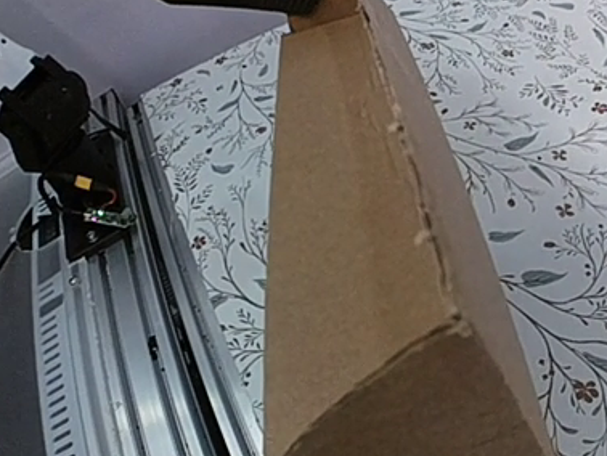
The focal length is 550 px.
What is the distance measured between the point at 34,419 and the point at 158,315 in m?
0.138

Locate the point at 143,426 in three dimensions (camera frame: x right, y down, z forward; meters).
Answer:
(-0.116, 0.138, 0.361)

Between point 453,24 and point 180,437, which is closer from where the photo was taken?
point 180,437

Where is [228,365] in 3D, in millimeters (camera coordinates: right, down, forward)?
(-54, 96, 377)

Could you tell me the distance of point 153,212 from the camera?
51.5 cm

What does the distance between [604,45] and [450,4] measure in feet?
0.672

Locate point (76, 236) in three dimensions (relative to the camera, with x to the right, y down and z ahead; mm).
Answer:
(-225, 6, 512)

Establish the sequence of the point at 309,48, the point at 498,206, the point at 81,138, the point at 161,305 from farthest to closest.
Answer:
the point at 81,138 → the point at 161,305 → the point at 498,206 → the point at 309,48

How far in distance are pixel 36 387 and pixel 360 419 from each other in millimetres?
428

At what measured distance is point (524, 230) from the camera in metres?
0.377

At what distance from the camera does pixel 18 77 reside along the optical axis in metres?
0.442

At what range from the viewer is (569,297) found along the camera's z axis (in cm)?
33.1

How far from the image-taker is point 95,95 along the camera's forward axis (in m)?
0.724

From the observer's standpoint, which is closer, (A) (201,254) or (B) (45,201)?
(A) (201,254)

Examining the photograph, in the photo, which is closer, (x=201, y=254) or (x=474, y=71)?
(x=201, y=254)

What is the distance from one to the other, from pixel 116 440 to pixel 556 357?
0.306 m

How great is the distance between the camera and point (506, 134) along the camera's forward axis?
448mm

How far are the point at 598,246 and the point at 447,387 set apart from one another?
33.6 cm

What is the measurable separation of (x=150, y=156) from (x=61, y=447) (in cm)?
32.3

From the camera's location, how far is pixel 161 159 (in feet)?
1.872

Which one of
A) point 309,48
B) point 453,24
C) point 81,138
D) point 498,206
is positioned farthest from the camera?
point 453,24

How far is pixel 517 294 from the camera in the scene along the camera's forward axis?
344mm

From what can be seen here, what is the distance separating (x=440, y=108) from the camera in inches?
19.50
